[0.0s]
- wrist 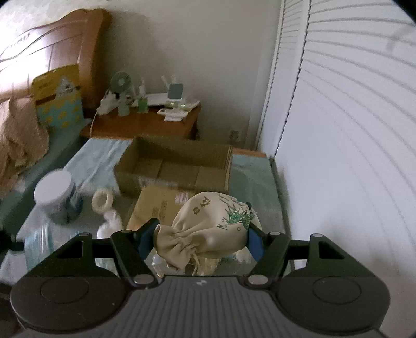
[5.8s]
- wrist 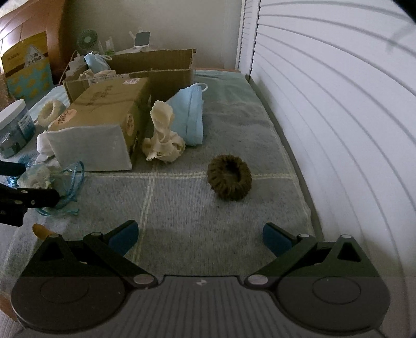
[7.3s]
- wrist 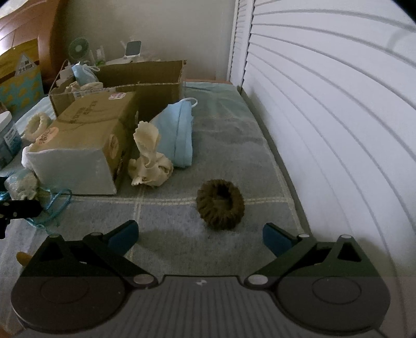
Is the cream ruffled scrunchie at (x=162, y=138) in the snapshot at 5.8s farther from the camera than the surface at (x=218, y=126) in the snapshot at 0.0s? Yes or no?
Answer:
no
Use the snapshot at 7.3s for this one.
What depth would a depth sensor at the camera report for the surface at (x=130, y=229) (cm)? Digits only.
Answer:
11.6
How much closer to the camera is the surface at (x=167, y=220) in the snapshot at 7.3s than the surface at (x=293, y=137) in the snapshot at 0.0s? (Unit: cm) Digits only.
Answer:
24.4
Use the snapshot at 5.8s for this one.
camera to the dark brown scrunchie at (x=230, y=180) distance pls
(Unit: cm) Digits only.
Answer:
16.4
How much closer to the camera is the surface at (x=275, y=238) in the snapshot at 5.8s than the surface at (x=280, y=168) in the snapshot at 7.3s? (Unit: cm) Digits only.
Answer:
11.6
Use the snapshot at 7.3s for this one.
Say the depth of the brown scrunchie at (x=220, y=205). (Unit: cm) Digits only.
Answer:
15.7
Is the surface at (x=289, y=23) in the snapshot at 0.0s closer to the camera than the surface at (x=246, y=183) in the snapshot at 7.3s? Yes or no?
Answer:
no
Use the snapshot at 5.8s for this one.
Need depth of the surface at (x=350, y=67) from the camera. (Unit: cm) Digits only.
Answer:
10.6
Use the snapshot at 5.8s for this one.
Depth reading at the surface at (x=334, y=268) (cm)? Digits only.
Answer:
5.3
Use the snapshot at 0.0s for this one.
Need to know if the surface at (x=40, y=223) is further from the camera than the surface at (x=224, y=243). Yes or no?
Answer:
yes
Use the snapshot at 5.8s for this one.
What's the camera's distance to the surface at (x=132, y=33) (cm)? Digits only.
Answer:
71.6
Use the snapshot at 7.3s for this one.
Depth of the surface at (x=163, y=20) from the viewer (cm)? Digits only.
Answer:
67.2
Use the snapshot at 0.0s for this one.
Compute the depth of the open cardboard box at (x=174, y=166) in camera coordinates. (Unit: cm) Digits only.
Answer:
45.4
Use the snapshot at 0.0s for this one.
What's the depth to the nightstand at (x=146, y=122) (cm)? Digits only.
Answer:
76.1
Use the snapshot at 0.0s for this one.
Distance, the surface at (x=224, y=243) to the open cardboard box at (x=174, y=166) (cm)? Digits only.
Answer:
35.1
